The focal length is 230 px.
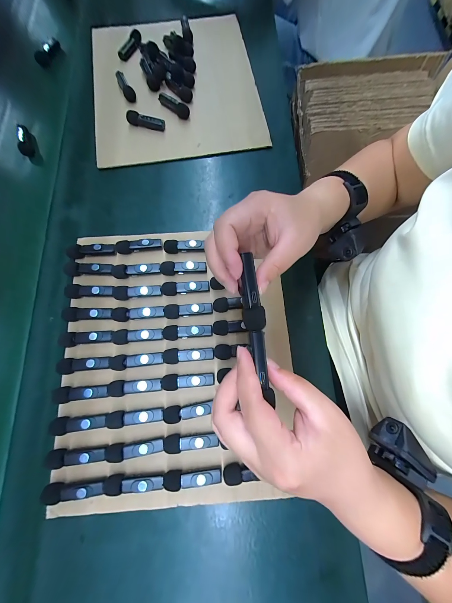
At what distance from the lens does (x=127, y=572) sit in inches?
9.70

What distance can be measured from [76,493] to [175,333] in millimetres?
199

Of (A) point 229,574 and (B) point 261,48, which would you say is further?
(B) point 261,48

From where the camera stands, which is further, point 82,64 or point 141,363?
point 82,64

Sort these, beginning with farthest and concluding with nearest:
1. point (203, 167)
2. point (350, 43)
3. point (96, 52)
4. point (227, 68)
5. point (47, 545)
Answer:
point (227, 68) → point (350, 43) → point (96, 52) → point (203, 167) → point (47, 545)

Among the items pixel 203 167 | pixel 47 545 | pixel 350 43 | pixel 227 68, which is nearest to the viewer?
pixel 47 545

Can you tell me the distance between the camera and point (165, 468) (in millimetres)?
268

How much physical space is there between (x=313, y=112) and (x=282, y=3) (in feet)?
0.92

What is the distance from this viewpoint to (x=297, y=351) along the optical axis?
1.022ft

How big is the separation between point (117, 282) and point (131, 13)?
805 millimetres

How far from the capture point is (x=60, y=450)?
10.36 inches

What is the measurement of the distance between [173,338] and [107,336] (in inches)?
3.41

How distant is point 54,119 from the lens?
1.383 ft

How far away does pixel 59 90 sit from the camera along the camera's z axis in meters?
0.43

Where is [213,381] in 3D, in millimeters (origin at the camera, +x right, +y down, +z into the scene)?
(-16, 100, 287)

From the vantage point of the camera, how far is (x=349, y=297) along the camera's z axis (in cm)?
33.2

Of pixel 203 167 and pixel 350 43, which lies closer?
pixel 203 167

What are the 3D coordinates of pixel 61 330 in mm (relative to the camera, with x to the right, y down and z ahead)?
(-215, 38, 298)

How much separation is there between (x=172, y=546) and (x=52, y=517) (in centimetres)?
13.7

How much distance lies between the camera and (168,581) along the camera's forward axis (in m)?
0.25

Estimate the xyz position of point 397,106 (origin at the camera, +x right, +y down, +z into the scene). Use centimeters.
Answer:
(40.2, -45.5, 53.3)

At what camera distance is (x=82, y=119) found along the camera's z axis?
412 mm

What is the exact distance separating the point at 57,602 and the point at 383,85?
3.393ft
